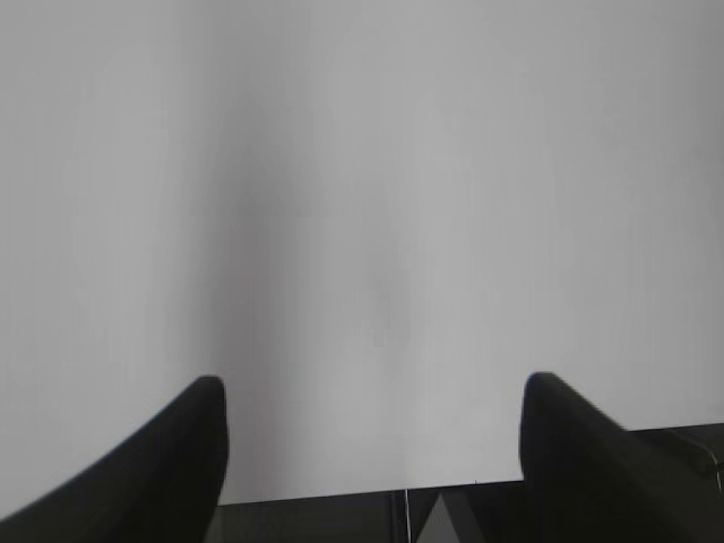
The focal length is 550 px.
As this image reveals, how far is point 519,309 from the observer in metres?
0.348

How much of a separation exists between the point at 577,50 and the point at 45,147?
37.8 cm

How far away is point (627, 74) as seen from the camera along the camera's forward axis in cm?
36.1

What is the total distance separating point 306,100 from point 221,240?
114 millimetres

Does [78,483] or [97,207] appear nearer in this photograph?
[78,483]

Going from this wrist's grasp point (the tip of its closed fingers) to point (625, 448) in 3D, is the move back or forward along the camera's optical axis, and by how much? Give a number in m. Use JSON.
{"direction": "back", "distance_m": 0.033}

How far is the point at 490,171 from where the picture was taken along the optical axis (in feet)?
1.192

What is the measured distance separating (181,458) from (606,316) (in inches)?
12.00

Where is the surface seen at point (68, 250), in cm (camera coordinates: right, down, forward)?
(-20.8, -0.4, 39.2)

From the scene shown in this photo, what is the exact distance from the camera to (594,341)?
33.9 cm

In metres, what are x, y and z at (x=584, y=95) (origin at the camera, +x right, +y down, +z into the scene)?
(0.142, -0.104, 0.362)

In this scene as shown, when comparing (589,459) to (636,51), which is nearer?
(589,459)

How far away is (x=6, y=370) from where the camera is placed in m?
0.383

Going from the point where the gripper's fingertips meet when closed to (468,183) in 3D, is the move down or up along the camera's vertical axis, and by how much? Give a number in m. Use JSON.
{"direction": "up", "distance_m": 0.080}

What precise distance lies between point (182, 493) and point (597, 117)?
0.345 meters

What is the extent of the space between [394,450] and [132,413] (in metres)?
0.173

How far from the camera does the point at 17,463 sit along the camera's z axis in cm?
37.1

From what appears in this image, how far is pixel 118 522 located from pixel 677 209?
359 mm

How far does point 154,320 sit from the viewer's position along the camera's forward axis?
37.7 centimetres

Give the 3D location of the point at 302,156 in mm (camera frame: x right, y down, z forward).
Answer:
(-43, -68, 382)

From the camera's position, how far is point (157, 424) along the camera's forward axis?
0.095 m

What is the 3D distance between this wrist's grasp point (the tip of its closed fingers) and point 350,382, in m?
0.239

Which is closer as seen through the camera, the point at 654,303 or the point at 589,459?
the point at 589,459

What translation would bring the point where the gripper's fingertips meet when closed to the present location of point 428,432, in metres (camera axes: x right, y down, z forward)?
(0.036, 0.077, 0.223)

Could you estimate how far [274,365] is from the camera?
0.362 meters
